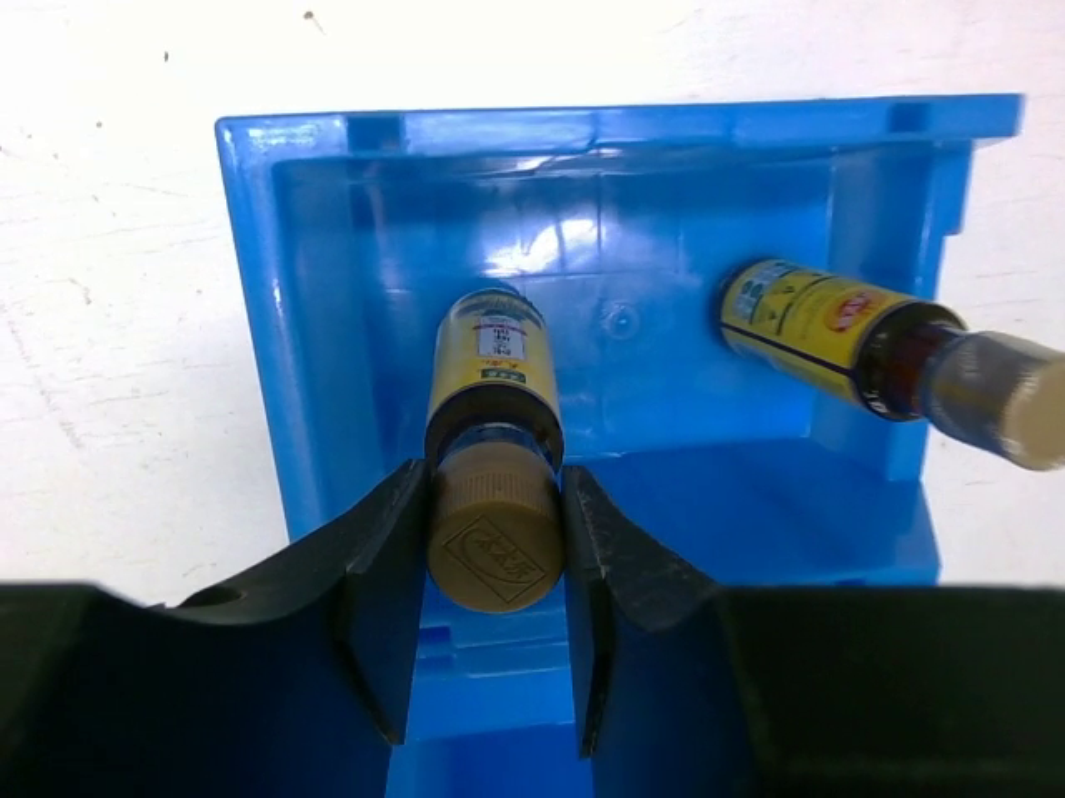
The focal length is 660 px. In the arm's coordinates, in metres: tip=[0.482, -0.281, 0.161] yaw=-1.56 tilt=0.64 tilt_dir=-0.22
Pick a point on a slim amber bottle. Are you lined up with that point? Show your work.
Slim amber bottle: at (491, 374)
Going straight down, the gripper lands at: (496, 478)
Offset right in the image ≈ 0.002 m
Offset up in the image ≈ 0.019 m
Image right, in the arm's axes = (cos(yaw), sin(yaw)) = (cos(-1.56), sin(-1.56)) = (0.011, -1.000)
Image up, in the arm's axes = (-sin(yaw), cos(yaw)) = (1.000, 0.011)
Move = offset right × image right + offset up × image up = 0.002 × (0.011, -1.000) + 0.019 × (1.000, 0.011) = (0.019, -0.002) m
New position = tip + move = (0.482, -0.281) + (0.019, -0.002) = (0.501, -0.283) m
Length of the move = √(0.019² + (-0.002)²) = 0.019 m
Lined up (within 0.02 m)? 0.019 < 0.02, so yes
